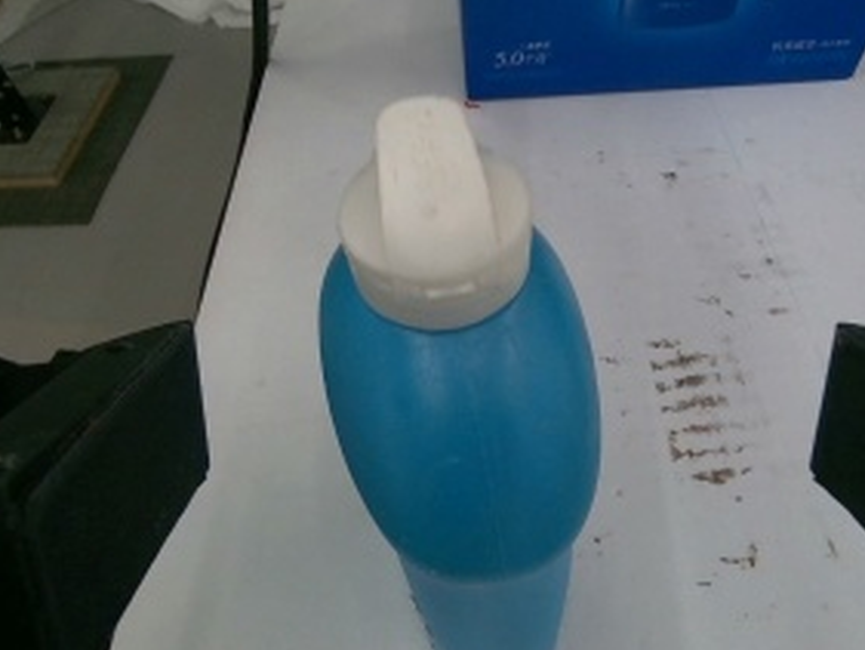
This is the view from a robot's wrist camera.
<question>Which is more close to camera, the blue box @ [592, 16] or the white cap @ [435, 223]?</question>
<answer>The white cap.</answer>
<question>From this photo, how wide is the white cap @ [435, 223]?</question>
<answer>Approximately 30 millimeters.</answer>
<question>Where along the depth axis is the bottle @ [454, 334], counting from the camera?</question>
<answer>Approximately 112 millimeters.</answer>
